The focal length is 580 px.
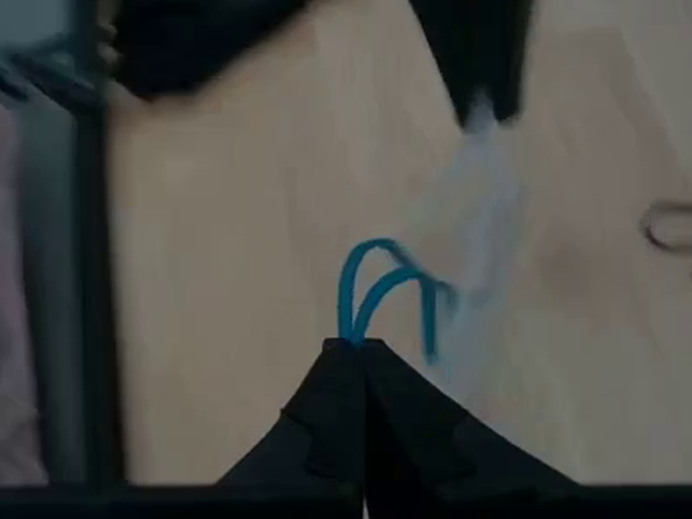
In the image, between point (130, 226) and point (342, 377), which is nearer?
point (342, 377)

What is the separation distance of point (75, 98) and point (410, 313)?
0.29 m

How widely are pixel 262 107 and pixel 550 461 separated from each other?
0.28 m

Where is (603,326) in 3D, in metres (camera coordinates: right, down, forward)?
(0.129, 0.034, 0.296)

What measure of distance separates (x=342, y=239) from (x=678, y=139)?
0.618 feet

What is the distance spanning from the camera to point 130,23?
16.56 inches

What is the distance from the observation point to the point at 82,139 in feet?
1.33

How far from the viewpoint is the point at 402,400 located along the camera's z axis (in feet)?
0.26

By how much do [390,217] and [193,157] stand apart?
0.490 feet

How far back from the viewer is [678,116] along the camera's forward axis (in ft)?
1.04

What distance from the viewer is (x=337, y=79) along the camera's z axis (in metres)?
0.38

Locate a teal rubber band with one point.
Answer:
[383, 292]

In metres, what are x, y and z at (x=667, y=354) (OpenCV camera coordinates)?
(0.155, 0.046, 0.285)

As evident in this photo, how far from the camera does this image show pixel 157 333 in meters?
0.36

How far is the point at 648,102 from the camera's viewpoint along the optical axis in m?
0.32

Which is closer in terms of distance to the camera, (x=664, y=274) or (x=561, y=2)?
(x=664, y=274)

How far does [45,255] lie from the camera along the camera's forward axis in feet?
3.98

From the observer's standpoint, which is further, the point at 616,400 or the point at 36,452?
the point at 36,452
